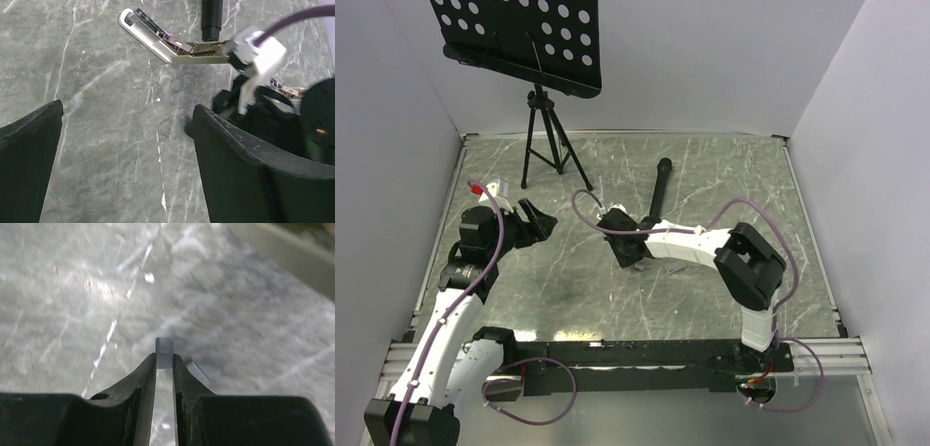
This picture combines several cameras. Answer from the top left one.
Query: Give the distance from the end effector fingertips to the open stapler at 156,43.
[a] 25.5 centimetres
[b] 37.6 centimetres
Result: a
